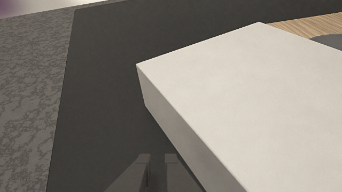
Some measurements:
1. Which is farther from the spot the photo was taken from, point 323,20 or point 128,66? Format: JSON
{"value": "point 323,20"}
2. Which is farther from the spot the photo was taken from, point 166,1 or point 67,102? Format: JSON
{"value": "point 166,1"}
3. Which is farther from the spot the photo was taken from, point 335,142 or the box at 251,110? Format: JSON
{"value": "box at 251,110"}
